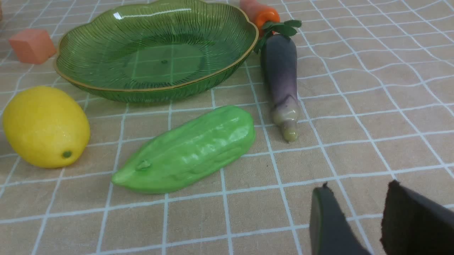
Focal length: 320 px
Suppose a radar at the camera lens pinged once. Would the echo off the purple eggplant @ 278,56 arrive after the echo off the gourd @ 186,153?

yes

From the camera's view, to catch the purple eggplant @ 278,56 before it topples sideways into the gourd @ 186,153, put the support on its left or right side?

left

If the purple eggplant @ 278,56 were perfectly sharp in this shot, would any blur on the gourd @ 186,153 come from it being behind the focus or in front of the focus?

in front of the focus

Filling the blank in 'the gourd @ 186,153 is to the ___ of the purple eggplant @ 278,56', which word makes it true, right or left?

left

